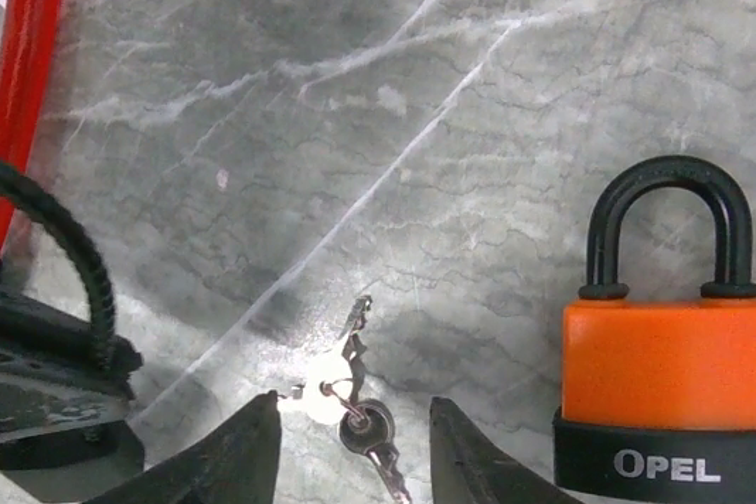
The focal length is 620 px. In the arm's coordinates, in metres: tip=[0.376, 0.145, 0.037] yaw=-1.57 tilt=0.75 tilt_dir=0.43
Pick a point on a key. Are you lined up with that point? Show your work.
Key: pixel (367, 435)
Spot straight below the gripper: (388, 383)
Offset right in the image ≈ -0.007 m
Offset up in the image ≈ -0.016 m
Image right, in the arm's axes = (cos(yaw), sin(yaw)) = (cos(-1.57), sin(-1.57)) = (0.001, -1.000)
Image up, in the arm's axes = (-sin(yaw), cos(yaw)) = (1.000, 0.001)
Move = offset right × image right + offset up × image up = -0.007 × (0.001, -1.000) + (-0.016) × (1.000, 0.001) = (-0.016, 0.007) m
Goal = tip + move = (0.376, 0.145) + (-0.016, 0.007) = (0.360, 0.152) m
Distance to move = √((-0.016)² + 0.007²) = 0.017 m
Lined up (within 0.02 m)? 0.017 < 0.02, so yes
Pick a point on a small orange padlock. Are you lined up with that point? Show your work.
Small orange padlock: pixel (667, 431)
Spot straight below the gripper: (388, 383)
Offset right in the image ≈ 0.069 m
Offset up in the image ≈ 0.003 m
Image right, in the arm's axes = (cos(yaw), sin(yaw)) = (cos(-1.57), sin(-1.57)) = (0.001, -1.000)
Image up, in the arm's axes = (-sin(yaw), cos(yaw)) = (1.000, 0.001)
Move = offset right × image right + offset up × image up = 0.069 × (0.001, -1.000) + 0.003 × (1.000, 0.001) = (0.003, -0.069) m
Goal = tip + move = (0.376, 0.145) + (0.003, -0.069) = (0.379, 0.076) m
Distance to move = √(0.003² + (-0.069)²) = 0.069 m
Lined up (within 0.02 m)? 0.069 ≥ 0.02, so no
